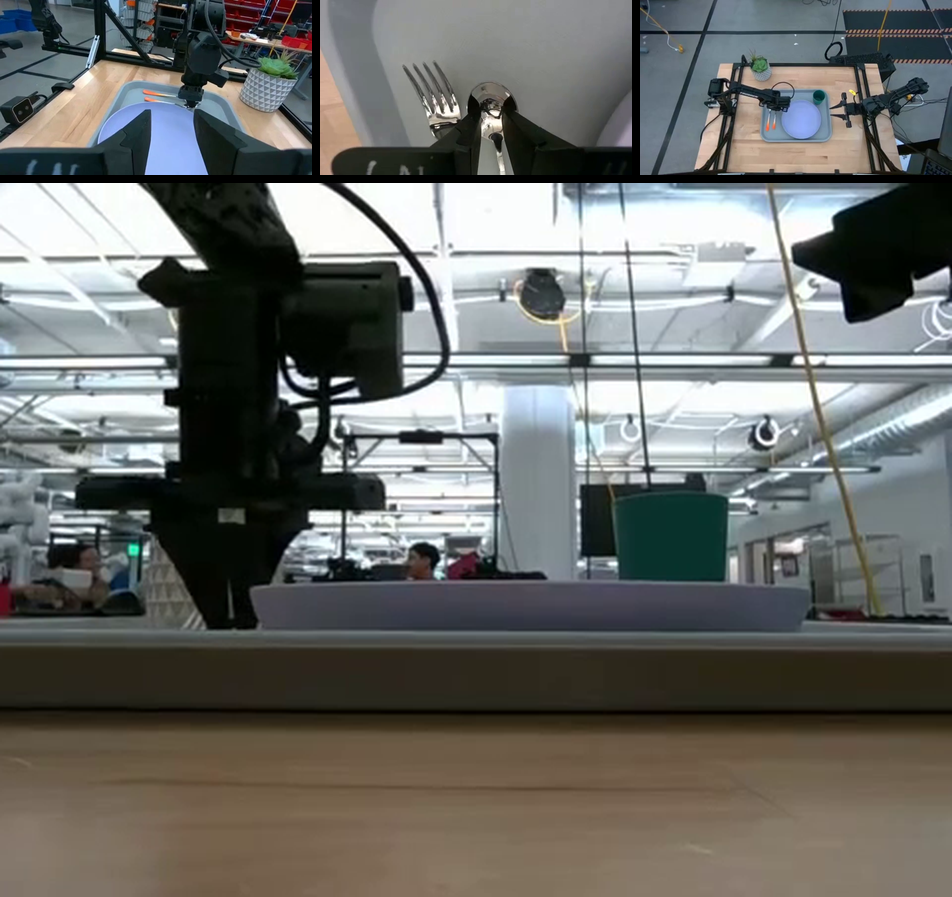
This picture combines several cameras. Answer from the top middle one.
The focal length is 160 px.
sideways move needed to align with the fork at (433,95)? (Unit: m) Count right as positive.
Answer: -0.043
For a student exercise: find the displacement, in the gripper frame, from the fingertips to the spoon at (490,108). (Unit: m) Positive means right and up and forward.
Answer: (+0.000, +0.002, +0.009)
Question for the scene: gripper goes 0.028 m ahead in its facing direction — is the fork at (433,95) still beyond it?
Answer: no
